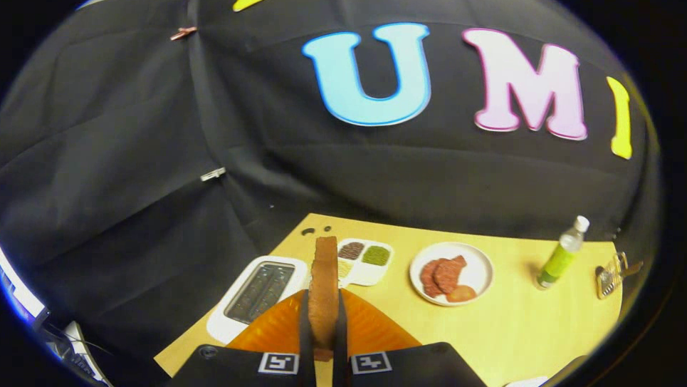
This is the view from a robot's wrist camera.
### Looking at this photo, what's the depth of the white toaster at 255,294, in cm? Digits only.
32.1

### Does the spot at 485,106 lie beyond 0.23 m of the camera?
yes

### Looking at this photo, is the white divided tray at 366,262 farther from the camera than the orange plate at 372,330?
yes

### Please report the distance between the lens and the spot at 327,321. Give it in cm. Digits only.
10.2

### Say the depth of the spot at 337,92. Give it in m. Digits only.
0.583

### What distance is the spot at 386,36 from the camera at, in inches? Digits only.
17.4

